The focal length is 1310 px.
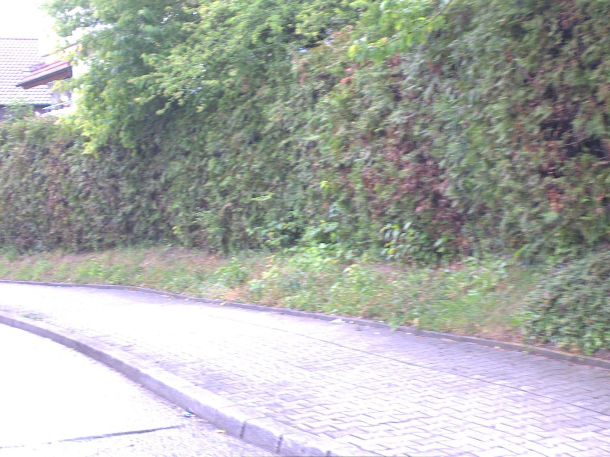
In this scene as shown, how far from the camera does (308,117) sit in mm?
15903

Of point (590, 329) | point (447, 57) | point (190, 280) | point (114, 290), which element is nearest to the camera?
point (590, 329)

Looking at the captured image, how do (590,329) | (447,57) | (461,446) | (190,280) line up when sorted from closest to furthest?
(461,446)
(590,329)
(447,57)
(190,280)

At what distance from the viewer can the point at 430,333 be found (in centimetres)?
1127

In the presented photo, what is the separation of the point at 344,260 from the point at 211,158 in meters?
4.72

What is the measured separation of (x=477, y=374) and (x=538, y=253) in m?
2.25

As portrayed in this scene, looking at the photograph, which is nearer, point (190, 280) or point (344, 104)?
point (344, 104)

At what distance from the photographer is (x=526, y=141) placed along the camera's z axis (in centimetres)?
1001

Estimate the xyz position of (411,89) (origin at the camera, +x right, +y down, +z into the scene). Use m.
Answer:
(1.05, -1.37, 12.89)

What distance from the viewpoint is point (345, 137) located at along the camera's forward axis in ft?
47.4

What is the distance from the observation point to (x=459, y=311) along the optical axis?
1132 centimetres

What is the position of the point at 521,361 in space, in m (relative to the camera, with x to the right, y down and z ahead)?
(1.60, 0.98, 9.65)

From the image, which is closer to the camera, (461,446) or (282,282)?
(461,446)

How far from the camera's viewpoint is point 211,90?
19413 millimetres

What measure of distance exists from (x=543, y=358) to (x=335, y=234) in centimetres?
587

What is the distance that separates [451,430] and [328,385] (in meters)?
1.94

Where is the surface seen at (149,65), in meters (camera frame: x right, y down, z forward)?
(-2.30, -2.41, 19.42)

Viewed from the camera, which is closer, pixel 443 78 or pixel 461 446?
pixel 461 446

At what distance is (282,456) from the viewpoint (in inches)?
291

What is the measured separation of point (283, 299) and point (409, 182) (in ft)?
8.88

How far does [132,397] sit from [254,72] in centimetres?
878

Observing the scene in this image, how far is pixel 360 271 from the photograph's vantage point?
47.8 feet

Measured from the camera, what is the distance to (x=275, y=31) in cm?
1817
